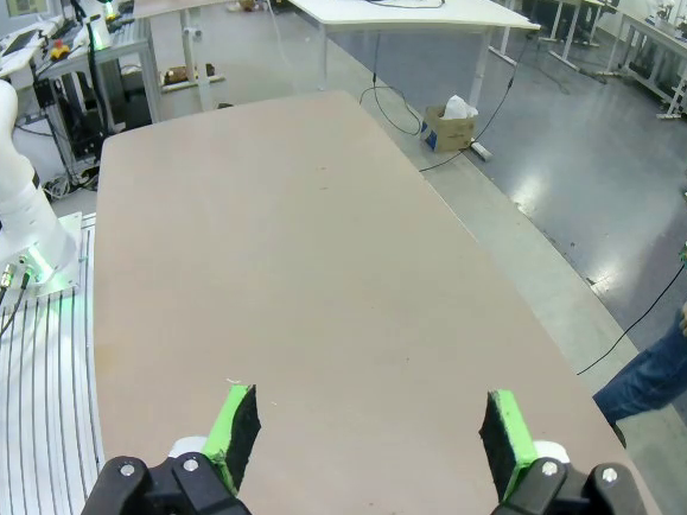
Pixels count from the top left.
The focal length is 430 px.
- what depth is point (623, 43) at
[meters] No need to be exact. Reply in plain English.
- From the lens, point (623, 43) is about 4.10 meters away.
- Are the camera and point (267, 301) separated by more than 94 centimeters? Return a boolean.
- False
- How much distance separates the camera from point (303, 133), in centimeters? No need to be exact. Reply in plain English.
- Point (303, 133) has a depth from the camera of 87 centimeters.
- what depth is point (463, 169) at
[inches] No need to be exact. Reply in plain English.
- From the lens, point (463, 169) is about 92 inches away.
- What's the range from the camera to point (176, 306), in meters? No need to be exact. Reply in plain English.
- Measured from the camera, point (176, 306) is 0.56 meters away.
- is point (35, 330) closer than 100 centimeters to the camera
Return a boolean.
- True
